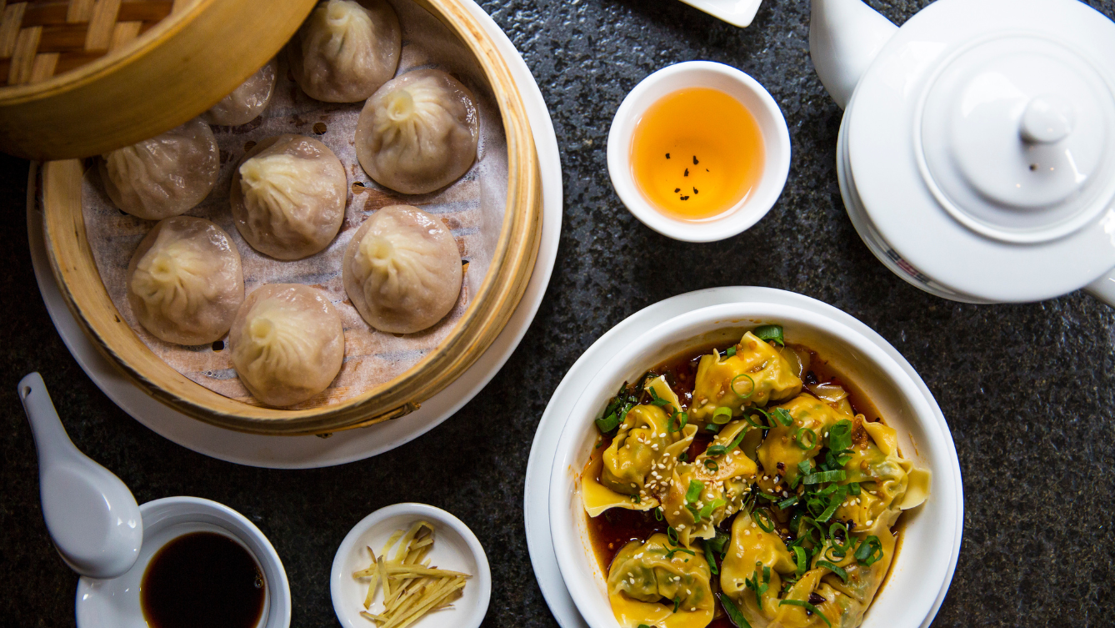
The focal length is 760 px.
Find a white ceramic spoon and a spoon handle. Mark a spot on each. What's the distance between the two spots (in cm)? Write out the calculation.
White ceramic spoon: at (79, 495), depth ≈ 34.4 cm
Spoon handle: at (43, 419), depth ≈ 35.4 cm
Gap in the image plane ≈ 4.0 cm
Depth gap = 35.4 - 34.4 = 1.0 cm
Distance = sqrt(gap in the image plane^2 + depth gap^2) = sqrt(4.0^2 + 1.0^2) = 4.1 cm
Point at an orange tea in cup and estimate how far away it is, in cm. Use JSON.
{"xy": [697, 154], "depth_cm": 34.7}
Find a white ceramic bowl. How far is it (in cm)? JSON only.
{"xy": [731, 88], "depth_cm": 32.7}
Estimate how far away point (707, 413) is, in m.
0.333
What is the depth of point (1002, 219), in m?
0.277
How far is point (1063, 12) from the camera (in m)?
0.280
